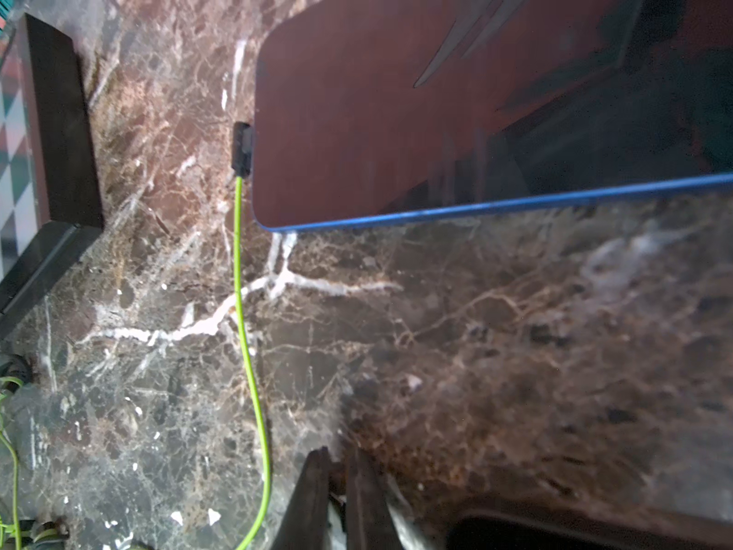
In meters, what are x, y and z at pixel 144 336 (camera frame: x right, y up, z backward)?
(-0.120, -0.031, -0.154)

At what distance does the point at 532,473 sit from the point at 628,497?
1.8cm

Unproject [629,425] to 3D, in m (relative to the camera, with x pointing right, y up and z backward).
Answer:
(0.056, -0.030, -0.072)

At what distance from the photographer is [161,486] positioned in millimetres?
144

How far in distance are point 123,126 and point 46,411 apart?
210mm

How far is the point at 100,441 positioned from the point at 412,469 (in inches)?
7.93

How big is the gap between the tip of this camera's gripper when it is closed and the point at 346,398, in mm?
17

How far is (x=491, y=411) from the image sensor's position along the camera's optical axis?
8.3cm

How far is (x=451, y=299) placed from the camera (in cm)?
8.9

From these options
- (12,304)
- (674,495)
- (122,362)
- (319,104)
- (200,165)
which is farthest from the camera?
(12,304)

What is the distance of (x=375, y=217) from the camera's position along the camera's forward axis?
9.2 centimetres

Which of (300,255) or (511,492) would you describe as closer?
(511,492)

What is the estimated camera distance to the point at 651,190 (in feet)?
0.220

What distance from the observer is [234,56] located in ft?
0.432

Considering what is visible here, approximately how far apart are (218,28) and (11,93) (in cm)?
16.8

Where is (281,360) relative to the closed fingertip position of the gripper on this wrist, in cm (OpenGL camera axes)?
(-2.4, 2.3, -2.1)

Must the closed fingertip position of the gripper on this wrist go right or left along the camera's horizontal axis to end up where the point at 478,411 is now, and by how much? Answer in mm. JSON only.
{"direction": "right", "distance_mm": 39}

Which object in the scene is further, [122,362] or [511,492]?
[122,362]

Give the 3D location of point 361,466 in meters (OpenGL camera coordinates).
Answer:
(-0.002, -0.050, -0.085)

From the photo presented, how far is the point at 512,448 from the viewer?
8.1 cm

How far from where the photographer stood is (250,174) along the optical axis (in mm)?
125

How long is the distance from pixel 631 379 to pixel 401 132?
7.7 centimetres

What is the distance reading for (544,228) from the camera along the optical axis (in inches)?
3.17

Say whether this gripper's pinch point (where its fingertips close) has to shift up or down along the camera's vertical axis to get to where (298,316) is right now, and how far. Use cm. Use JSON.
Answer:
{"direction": "up", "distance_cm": 3.8}

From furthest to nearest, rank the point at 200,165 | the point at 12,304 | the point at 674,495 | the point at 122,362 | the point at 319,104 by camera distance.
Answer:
the point at 12,304, the point at 122,362, the point at 200,165, the point at 319,104, the point at 674,495

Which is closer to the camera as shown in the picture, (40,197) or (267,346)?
(267,346)

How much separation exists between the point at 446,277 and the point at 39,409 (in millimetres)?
325
